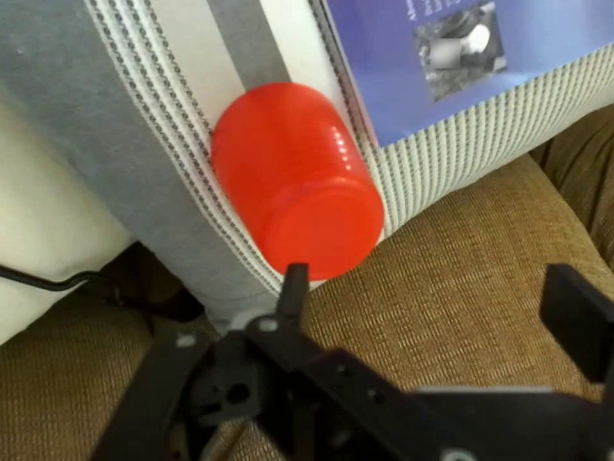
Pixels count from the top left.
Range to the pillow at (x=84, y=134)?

~8.8 inches

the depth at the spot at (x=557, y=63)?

~10.7 inches

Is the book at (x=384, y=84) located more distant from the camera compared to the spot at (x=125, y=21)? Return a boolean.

True

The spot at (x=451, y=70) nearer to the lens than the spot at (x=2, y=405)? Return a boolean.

True

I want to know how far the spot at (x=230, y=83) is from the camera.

~8.7 inches

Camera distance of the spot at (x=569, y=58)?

~10.7 inches

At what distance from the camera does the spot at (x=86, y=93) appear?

~8.3 inches

